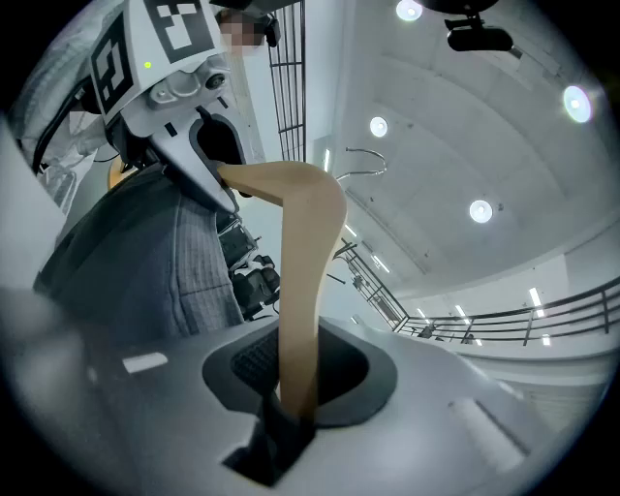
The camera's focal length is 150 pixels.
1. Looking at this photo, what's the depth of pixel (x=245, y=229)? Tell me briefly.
The camera is separated from pixel (x=245, y=229) by 3.00 metres.
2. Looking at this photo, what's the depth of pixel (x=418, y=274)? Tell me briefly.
The camera is separated from pixel (x=418, y=274) by 5.37 metres.
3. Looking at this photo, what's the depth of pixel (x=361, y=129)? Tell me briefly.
The camera is separated from pixel (x=361, y=129) by 3.62 metres.
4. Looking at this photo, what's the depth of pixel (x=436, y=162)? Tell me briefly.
The camera is separated from pixel (x=436, y=162) by 2.88 metres.
